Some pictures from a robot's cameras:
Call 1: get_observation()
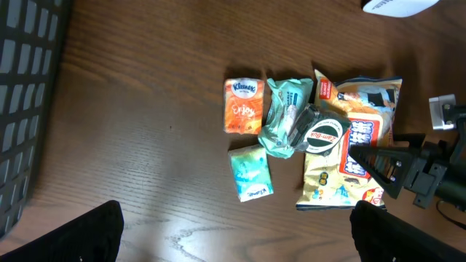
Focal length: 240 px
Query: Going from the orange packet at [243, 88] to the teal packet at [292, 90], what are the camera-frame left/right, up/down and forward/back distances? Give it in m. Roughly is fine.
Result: right: 0.07 / down: 0.00 / forward: 0.01
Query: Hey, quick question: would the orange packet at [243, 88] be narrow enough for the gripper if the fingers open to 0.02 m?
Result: no
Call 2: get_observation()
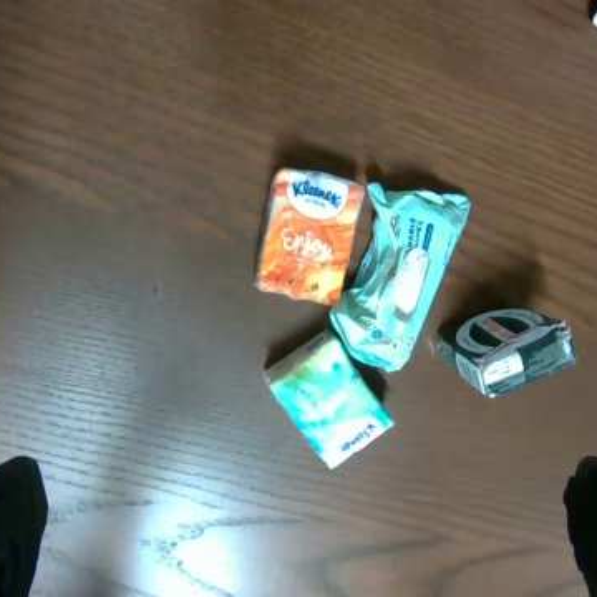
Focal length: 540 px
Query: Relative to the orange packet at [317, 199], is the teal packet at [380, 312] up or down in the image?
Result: down
